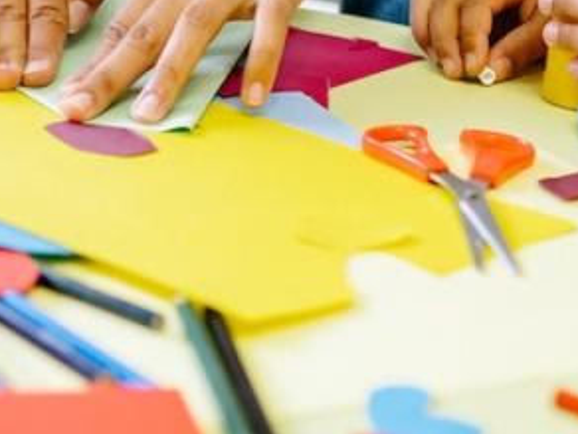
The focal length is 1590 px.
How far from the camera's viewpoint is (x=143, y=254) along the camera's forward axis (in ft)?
1.85

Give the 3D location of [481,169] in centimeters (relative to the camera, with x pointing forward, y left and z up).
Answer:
(68, -8, 2)

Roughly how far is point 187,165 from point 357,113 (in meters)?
0.11

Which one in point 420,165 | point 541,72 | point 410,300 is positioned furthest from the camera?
point 541,72

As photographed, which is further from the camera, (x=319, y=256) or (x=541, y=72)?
(x=541, y=72)

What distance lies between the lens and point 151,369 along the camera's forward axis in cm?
50

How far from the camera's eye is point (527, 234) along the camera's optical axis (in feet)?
2.05

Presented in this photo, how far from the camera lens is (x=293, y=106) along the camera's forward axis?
752 mm

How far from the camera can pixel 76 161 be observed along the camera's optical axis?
0.66 metres

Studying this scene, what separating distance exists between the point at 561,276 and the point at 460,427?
0.13 metres

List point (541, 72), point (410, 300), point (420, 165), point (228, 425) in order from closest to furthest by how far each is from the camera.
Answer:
point (228, 425) < point (410, 300) < point (420, 165) < point (541, 72)

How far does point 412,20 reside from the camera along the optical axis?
0.86 meters

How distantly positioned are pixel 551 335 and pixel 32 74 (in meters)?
0.31

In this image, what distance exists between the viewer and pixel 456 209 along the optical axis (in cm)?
64

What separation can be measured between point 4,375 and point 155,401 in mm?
51

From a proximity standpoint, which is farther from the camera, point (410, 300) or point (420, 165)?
point (420, 165)

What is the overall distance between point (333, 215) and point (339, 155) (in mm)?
72

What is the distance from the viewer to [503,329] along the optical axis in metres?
0.55

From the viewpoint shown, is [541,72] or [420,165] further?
[541,72]

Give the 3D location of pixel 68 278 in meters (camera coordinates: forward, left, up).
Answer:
(0.55, 0.08, -0.02)

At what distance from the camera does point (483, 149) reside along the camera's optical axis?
2.27 ft

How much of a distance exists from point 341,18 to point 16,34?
0.20m

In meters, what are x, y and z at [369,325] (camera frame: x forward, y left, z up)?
(0.54, -0.03, -0.04)
